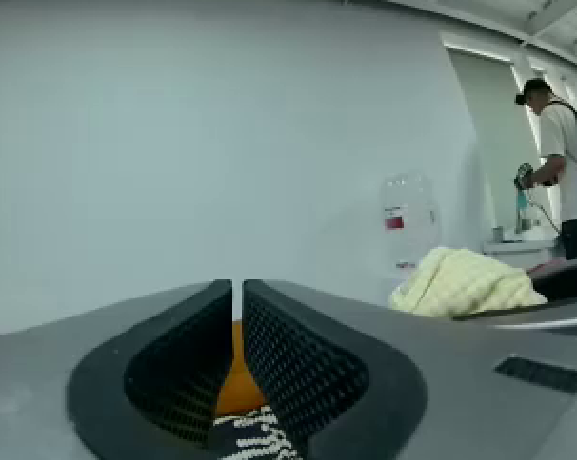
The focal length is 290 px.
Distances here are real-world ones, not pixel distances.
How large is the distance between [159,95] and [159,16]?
0.54 m

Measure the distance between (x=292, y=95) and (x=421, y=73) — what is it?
1.14 meters

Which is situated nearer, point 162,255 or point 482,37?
point 162,255

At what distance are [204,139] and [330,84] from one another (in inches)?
33.22

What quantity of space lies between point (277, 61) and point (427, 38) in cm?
144.8

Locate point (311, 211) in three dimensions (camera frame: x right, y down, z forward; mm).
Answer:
(119, -90, 1514)

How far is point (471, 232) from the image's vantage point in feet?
6.46

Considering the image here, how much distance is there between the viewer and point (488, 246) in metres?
1.97

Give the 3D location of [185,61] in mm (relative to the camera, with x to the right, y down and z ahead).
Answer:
(-527, -874, 1257)

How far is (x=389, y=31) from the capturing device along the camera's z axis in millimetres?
1798

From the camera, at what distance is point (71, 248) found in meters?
1.08

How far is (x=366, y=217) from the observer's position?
1639 millimetres

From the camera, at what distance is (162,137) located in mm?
1230

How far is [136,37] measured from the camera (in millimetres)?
1147

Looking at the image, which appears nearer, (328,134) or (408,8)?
(328,134)

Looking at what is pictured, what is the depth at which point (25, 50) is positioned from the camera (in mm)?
909

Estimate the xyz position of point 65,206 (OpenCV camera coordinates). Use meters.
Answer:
(-0.991, -0.051, 1.066)

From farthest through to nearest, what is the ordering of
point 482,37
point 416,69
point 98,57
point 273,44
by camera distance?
point 482,37
point 416,69
point 273,44
point 98,57

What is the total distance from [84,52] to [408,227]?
1.88 meters

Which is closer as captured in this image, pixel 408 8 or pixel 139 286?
pixel 139 286

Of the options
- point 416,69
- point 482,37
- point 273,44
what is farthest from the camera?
point 482,37

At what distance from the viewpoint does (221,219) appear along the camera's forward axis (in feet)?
4.41

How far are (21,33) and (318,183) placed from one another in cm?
189.3
